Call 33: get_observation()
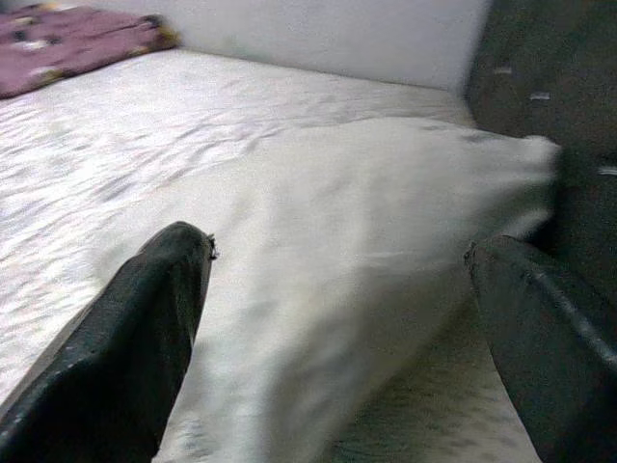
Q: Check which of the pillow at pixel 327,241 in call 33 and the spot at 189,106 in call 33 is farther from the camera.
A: the spot at 189,106 in call 33
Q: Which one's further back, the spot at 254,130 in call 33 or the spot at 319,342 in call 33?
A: the spot at 254,130 in call 33
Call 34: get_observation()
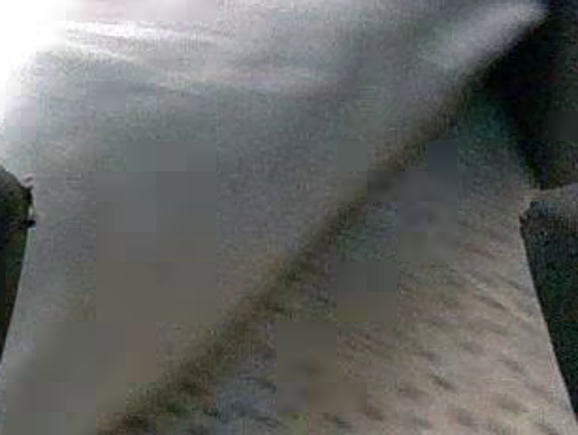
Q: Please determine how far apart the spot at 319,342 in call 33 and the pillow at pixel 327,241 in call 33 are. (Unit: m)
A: 0.085 m
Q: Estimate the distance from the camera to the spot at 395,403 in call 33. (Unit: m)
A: 0.359 m
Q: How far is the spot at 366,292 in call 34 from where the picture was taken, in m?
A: 0.355 m
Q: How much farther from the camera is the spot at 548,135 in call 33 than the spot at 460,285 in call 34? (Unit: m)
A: 0.207 m
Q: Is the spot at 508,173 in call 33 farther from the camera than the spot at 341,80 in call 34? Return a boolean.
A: true
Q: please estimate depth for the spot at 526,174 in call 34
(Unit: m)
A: 0.461 m
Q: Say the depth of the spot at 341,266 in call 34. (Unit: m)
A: 0.364 m
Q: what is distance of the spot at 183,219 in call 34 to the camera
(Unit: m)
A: 0.194 m
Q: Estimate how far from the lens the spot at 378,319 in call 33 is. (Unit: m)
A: 0.273 m
